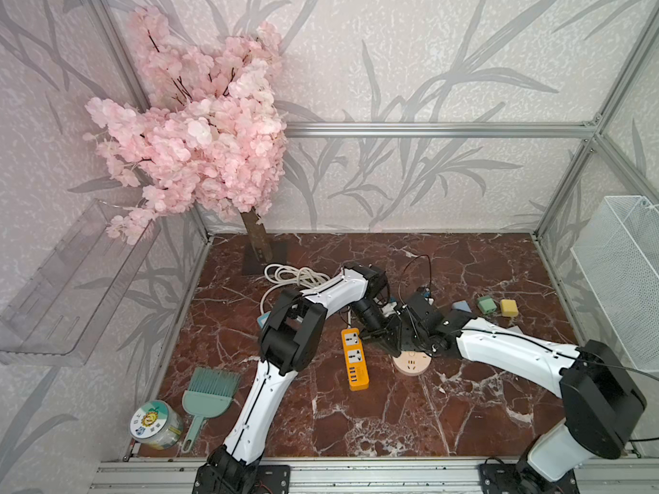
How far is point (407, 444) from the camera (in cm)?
80.6
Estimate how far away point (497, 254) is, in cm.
117.4
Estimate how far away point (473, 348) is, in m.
0.587
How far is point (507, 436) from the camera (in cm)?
81.6
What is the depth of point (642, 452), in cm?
83.6
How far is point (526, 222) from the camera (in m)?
1.239
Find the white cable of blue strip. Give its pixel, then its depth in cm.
(281, 275), 109.8 cm
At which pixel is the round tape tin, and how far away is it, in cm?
(157, 424), 75.2 cm
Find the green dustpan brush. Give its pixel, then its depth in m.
(210, 392), 0.875 m
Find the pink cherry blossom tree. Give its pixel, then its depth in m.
(209, 137), 0.590 m
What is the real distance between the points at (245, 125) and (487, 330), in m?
0.562
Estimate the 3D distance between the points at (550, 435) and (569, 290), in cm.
67.3
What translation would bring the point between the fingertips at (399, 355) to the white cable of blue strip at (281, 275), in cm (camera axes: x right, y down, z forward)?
-34.4, -19.7, 19.5
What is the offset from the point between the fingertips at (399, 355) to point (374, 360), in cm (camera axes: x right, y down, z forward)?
-6.3, 2.3, 3.1
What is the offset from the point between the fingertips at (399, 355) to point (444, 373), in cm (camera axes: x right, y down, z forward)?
11.7, 5.0, 1.2
